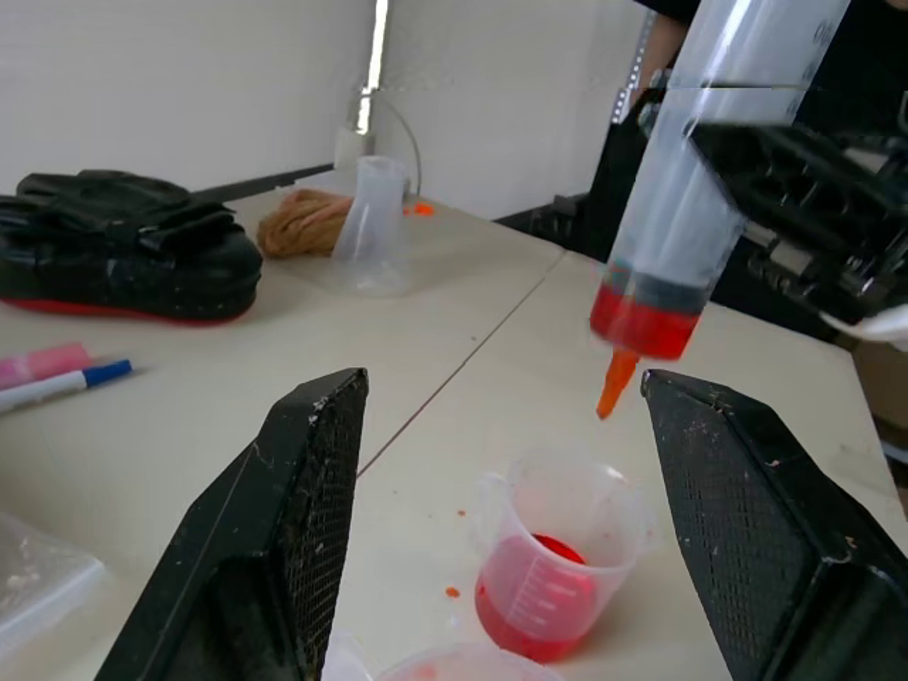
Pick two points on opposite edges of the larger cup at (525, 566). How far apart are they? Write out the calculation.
Actual size ≈ 10.2 cm
Opposite edges: (483, 622), (603, 466)
Apparent size = √((603 - 483)² + (622 - 466)²) = 197 px
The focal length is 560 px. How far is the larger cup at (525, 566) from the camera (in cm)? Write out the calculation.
Distance from the camera = focal length × actual size / apparent size = 560 × 10.2 / 197 = 29.0 cm
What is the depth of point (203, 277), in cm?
44.5
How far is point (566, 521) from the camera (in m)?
0.308
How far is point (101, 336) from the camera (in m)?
0.423
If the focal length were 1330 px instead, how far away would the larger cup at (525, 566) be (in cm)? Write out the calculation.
Distance from the camera = focal length × actual size / apparent size = 1330 × 10.2 / 197 = 68.9 cm
